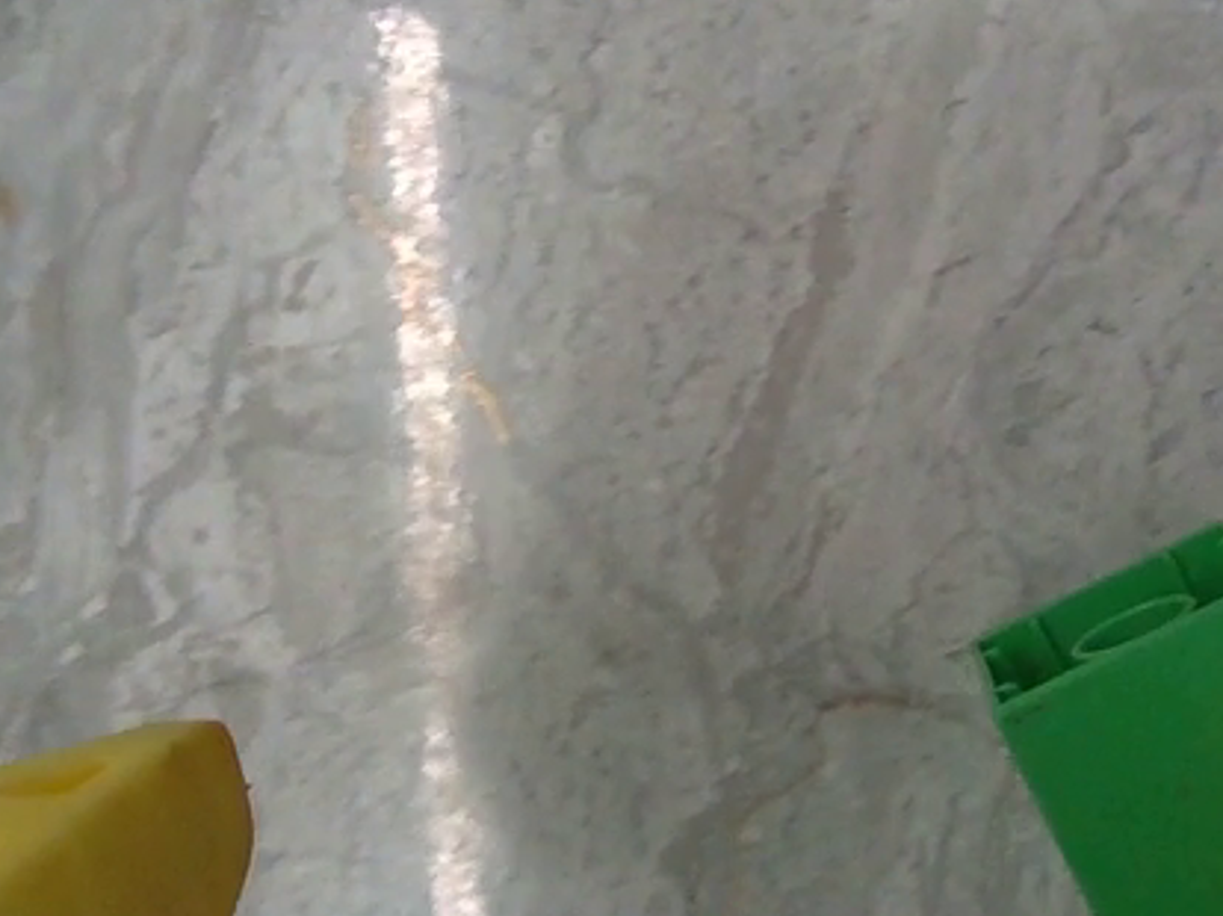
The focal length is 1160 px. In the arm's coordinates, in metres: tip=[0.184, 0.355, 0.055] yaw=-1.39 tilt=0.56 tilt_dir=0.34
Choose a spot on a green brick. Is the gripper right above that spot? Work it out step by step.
Green brick: pixel (1177, 763)
Going straight down, the gripper lands at: (780, 682)
Gap right in the image: about 0.036 m
Gap up in the image: about 0.000 m
Image right, in the arm's axes = (cos(yaw), sin(yaw)) = (cos(-1.39), sin(-1.39)) = (0.180, -0.984)
Image up, in the arm's axes = (-sin(yaw), cos(yaw)) = (0.984, 0.180)
Move = gap right * image right + gap up * image up = 0.036 * (0.180, -0.984) + 0.000 * (0.984, 0.180) = (0.006, -0.035) m
Target = tip + move = (0.184, 0.355) + (0.006, -0.035) = (0.190, 0.320) m
Length of the move = sqrt(0.006^2 + (-0.035)^2) = 0.036 m
Lined up (within 0.02 m)? 0.036 >= 0.02, so no
